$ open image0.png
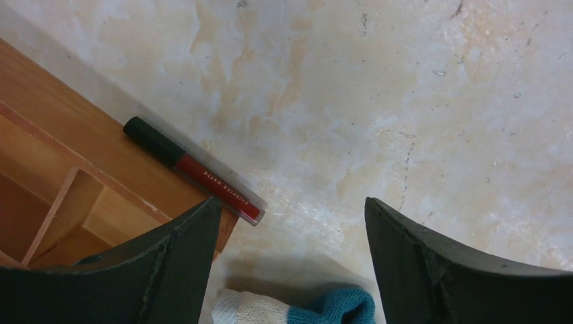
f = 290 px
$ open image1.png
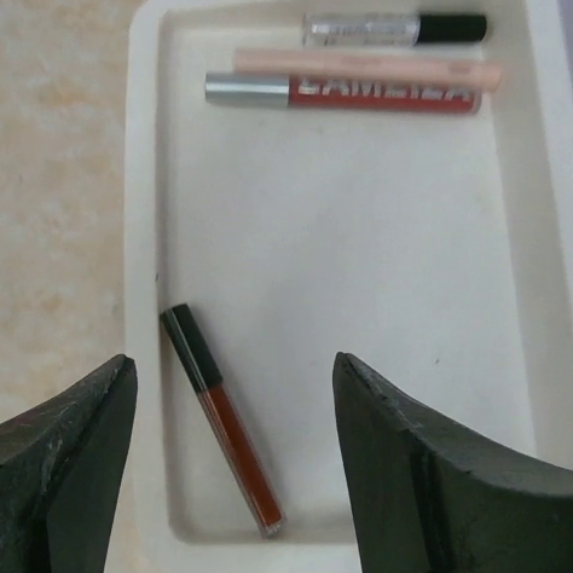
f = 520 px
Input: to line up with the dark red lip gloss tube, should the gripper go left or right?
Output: Left
